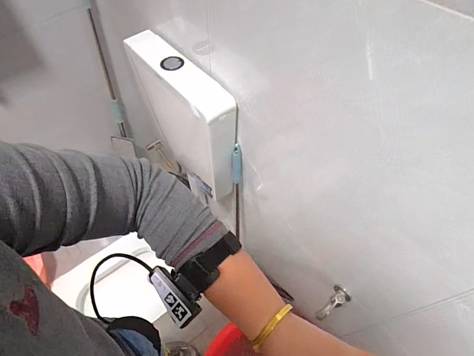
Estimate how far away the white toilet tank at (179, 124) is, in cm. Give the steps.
Edges: (149, 29), (219, 199)
Real size ≈ 52.5 cm
Apparent size = sqrt((219 - 149)^2 + (199 - 29)^2) = 184 px
Focal length ≈ 290 px
Depth = focal length * real size / apparent size = 290 * 52.5 / 184 = 82.7 cm
